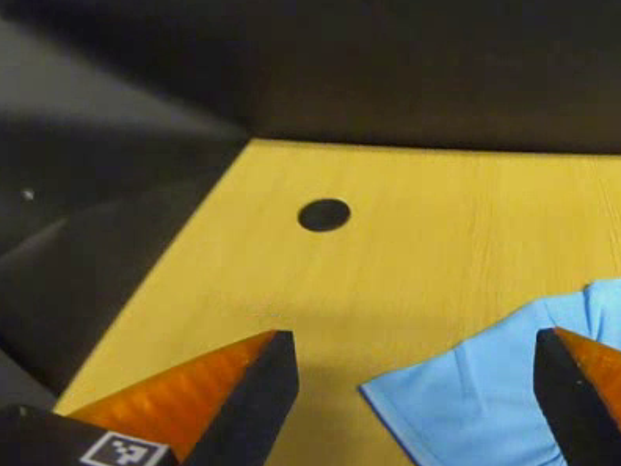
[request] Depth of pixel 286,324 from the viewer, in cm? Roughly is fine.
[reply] ~42 cm
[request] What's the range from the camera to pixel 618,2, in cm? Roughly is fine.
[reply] ~31 cm
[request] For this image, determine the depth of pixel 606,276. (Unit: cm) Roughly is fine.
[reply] ~38 cm
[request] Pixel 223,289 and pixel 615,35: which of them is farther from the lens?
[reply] pixel 223,289
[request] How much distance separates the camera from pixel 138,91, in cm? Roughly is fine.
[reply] ~52 cm
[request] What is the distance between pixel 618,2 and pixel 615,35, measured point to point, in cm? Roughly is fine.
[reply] ~4 cm
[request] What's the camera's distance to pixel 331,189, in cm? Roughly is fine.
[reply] ~54 cm
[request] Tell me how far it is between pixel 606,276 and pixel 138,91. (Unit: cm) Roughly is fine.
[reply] ~52 cm
